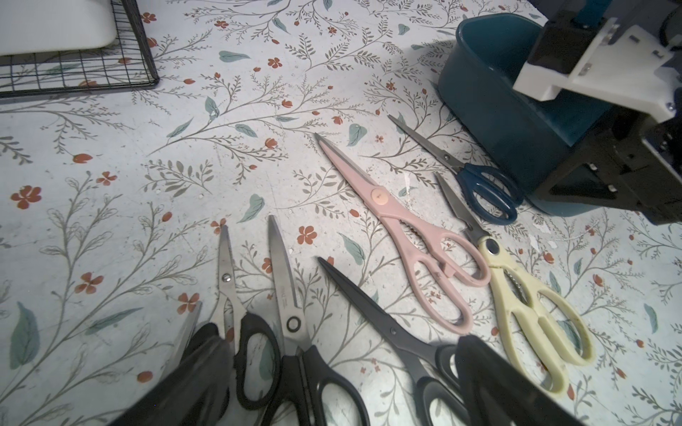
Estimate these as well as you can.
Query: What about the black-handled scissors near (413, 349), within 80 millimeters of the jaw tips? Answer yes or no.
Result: no
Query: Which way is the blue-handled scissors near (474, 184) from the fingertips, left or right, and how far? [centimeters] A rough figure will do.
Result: The left/right gap between the gripper fingers and the blue-handled scissors near (474, 184) measures 14 centimeters right.
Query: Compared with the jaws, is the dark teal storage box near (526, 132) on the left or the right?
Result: Relative to the end effector, the dark teal storage box near (526, 132) falls on the right.
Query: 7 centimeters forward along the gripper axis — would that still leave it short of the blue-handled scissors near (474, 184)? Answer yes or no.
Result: yes
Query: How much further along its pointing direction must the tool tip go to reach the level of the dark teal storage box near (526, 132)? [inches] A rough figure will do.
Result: Ignoring sideways offset, the dark teal storage box near (526, 132) is ahead of the fingertips along the gripper's axis by 7 inches.
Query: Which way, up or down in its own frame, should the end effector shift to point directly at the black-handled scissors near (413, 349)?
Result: In the gripper's own frame, the vertical direction toward the black-handled scissors near (413, 349) is down.
